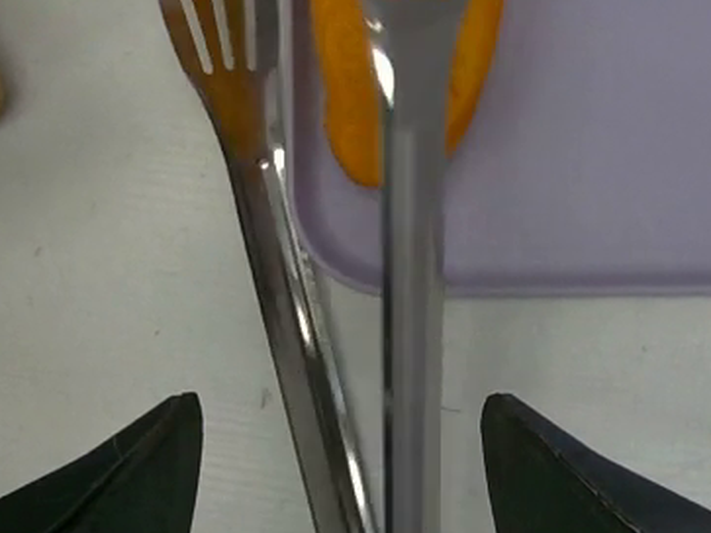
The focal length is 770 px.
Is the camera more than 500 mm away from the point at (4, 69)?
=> Nope
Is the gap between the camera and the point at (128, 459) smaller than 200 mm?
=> Yep
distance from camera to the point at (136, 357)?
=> 279 mm
